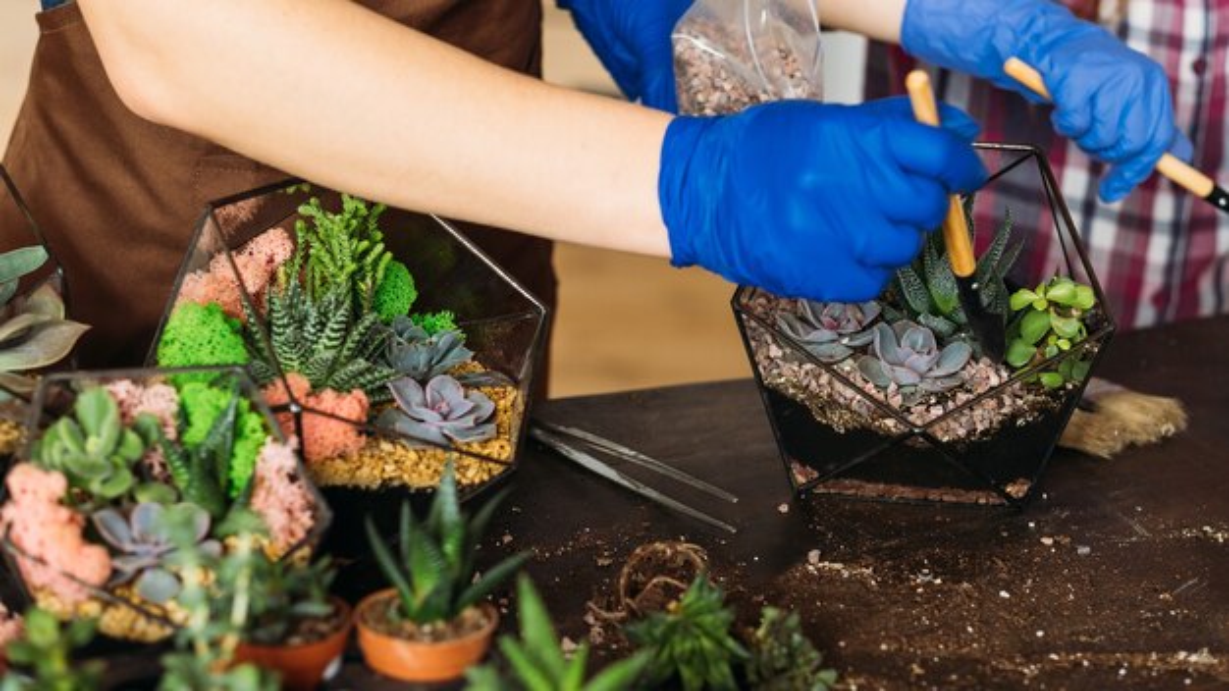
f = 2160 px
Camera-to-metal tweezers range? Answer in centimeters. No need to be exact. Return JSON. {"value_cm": 125}
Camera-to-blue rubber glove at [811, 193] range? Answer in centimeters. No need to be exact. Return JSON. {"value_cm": 109}
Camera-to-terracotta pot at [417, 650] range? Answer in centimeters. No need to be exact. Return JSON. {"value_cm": 90}
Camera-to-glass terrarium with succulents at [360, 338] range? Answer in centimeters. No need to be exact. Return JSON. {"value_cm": 111}
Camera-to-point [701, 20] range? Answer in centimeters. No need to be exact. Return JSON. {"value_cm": 126}
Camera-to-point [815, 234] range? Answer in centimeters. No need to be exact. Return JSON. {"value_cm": 109}
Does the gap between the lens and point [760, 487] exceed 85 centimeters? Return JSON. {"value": true}
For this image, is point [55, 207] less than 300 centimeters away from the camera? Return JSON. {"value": true}
